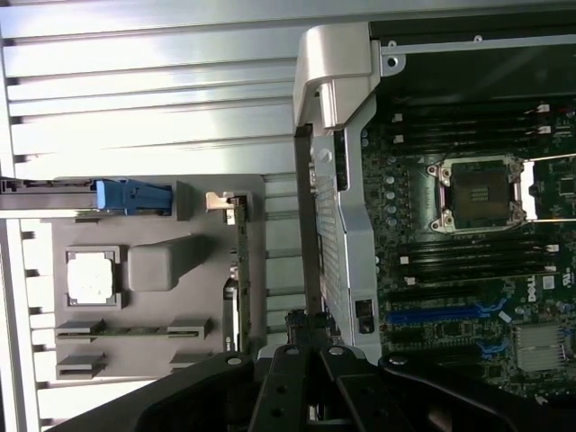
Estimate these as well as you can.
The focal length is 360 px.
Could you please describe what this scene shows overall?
A dark gripper reaches in from the bottom of the view, between a grey board holding computer parts and an open computer case. The case on the right contains a green circuit board with a processor socket and memory slots. Metal slats run across the background on the left.
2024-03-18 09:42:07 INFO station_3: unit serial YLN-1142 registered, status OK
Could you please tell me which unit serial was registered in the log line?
The registered unit serial was YLN-1142.
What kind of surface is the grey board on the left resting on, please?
A slatted metal surface
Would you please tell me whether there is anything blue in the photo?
Yes, there is.
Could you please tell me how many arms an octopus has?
Eight arms
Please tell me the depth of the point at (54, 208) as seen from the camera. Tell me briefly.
The range from the camera to the point at (54, 208) is 21.4 centimetres.
